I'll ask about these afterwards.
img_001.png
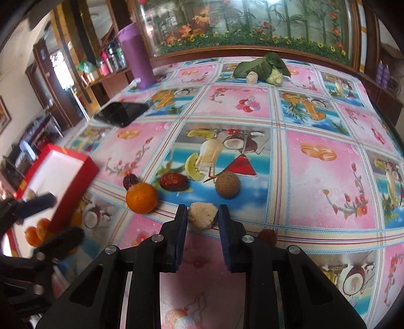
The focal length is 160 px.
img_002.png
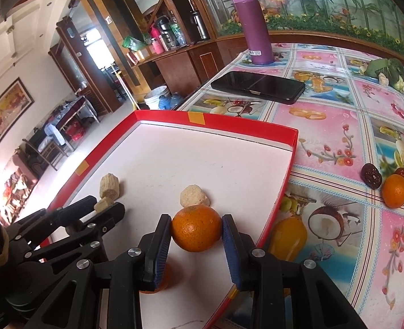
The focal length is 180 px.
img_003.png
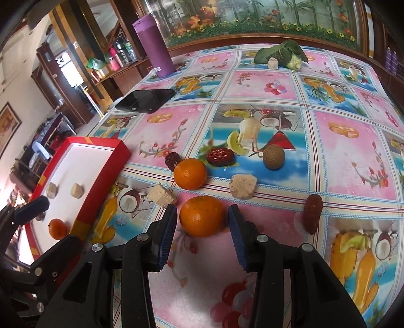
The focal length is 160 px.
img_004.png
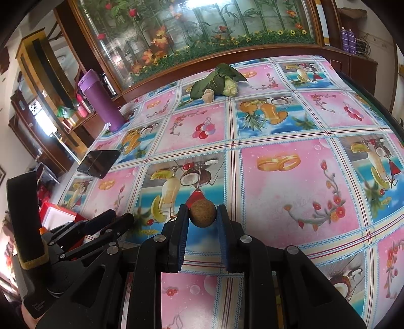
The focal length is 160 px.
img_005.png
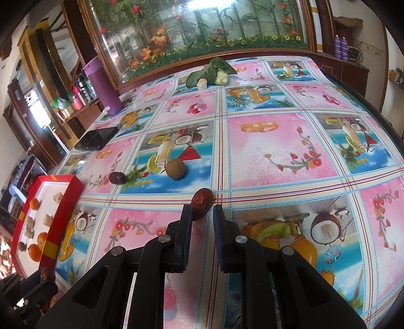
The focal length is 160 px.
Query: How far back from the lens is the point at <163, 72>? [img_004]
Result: 1.017 meters
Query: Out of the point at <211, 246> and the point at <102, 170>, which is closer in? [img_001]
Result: the point at <211, 246>
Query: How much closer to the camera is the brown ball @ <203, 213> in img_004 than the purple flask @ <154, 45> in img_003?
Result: 0.209 meters
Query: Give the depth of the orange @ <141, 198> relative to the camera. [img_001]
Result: 0.127 meters
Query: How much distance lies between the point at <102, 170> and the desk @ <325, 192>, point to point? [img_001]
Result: 0.283 meters
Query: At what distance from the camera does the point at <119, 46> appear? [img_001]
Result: 1.074 meters
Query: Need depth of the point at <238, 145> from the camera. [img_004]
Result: 0.202 meters
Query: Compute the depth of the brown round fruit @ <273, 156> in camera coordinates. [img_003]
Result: 0.127 meters
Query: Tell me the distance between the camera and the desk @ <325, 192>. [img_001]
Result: 0.117 meters
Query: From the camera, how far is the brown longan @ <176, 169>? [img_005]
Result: 0.163 meters
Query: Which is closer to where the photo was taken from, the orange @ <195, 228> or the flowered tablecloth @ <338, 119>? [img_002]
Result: the orange
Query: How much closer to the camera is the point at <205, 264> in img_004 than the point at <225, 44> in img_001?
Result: 0.767 meters
